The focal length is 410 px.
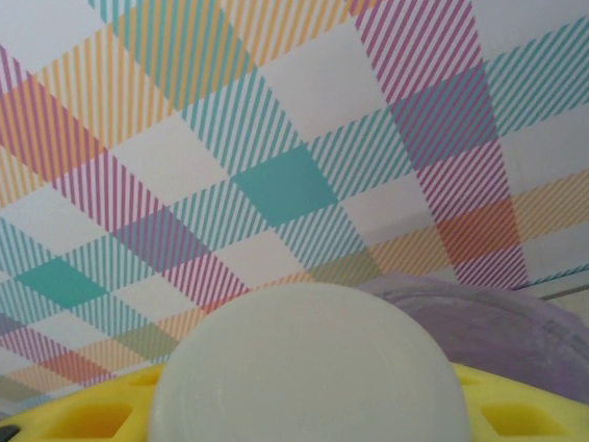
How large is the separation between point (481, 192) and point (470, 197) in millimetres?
12

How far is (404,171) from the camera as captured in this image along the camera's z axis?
1.416 feet

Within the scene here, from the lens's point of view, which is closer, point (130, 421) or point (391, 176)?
point (130, 421)

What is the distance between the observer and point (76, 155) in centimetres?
41.0

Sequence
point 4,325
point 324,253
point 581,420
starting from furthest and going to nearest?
point 4,325 → point 324,253 → point 581,420

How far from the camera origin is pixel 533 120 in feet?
1.288

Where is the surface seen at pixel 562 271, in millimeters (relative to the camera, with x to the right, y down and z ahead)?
(369, 70, 553)

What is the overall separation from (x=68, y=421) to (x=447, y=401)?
0.202 ft

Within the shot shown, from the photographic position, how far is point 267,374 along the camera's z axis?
0.216ft

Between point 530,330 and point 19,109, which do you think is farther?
point 19,109

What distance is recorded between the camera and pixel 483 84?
36.6cm

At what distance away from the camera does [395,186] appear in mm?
446

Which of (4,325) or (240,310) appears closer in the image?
(240,310)

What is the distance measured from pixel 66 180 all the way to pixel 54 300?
9.25 inches

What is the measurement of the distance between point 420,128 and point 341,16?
13.3 cm

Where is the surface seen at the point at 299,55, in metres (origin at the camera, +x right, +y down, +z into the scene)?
(0.004, -0.140, 0.345)

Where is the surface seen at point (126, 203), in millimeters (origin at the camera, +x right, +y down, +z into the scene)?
(-187, -20, 456)

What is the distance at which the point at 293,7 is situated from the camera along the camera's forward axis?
319 millimetres

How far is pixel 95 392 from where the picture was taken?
0.240 feet

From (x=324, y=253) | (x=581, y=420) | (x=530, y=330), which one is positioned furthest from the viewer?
(x=324, y=253)

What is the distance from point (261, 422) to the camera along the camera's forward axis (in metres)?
0.059

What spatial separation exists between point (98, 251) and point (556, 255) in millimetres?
589

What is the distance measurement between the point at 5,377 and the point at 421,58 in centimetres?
85.2
